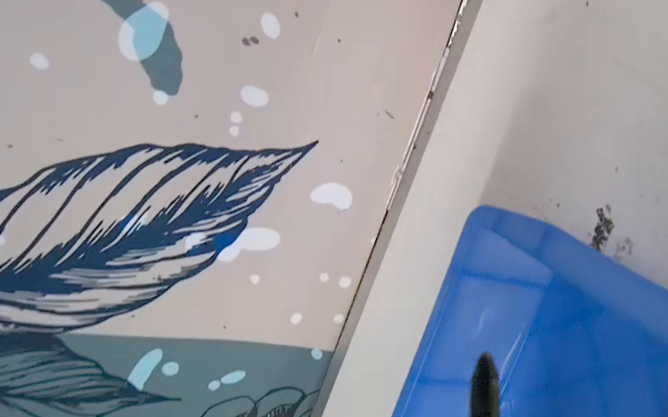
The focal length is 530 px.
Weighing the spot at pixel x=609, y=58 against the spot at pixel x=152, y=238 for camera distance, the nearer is the spot at pixel x=609, y=58.
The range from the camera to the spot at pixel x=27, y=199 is 329 millimetres.
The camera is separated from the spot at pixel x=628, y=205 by 203 millimetres.
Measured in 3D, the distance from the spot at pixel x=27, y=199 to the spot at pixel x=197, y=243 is 83 millimetres.
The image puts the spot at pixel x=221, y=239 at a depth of 370 millimetres.
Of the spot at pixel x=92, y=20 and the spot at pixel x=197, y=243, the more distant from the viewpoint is the spot at pixel x=197, y=243.
